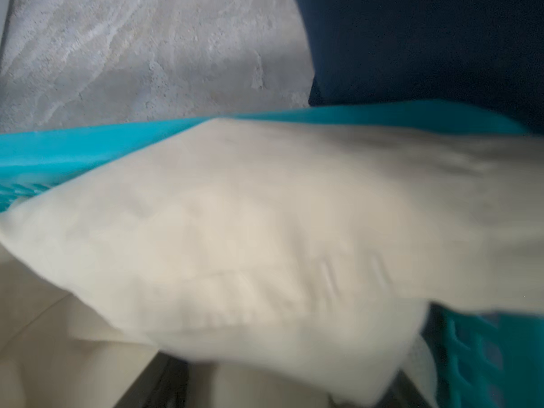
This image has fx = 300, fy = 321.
Input: left or right to line up w/ the teal basket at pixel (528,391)?
Output: From what I can see, right.
